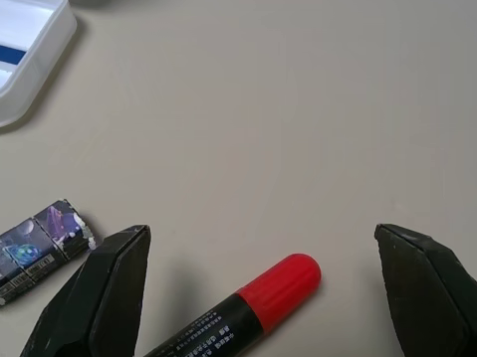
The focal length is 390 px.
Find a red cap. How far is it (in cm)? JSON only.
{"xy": [286, 285], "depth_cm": 14.0}
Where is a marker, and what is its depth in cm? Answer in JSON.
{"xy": [257, 306], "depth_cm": 13.4}
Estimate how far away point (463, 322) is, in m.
0.077
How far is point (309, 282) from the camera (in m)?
0.144
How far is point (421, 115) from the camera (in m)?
0.204
